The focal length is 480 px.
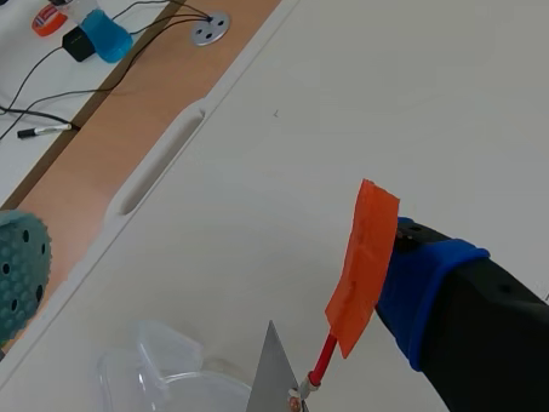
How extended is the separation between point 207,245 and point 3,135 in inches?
30.41

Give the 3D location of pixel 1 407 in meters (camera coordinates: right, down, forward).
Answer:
(-0.185, 0.137, 0.306)

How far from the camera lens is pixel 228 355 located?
26.7 centimetres

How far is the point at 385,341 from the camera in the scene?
240 mm

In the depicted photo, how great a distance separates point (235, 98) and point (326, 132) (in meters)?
0.09

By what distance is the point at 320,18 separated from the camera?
1.221ft

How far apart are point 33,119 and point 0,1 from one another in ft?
1.90

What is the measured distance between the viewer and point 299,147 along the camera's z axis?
0.32 metres

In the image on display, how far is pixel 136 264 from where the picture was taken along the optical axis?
12.69 inches

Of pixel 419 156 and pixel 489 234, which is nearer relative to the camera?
pixel 489 234

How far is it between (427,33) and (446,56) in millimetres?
26

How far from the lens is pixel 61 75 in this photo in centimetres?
91.0

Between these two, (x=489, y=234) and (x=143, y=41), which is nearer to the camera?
(x=489, y=234)

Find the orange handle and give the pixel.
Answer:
[362,265]

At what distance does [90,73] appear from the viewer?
0.87m

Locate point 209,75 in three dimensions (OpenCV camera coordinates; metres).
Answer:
(-0.103, -0.204, 0.746)

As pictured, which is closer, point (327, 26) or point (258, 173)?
point (258, 173)

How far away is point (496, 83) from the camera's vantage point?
0.29m
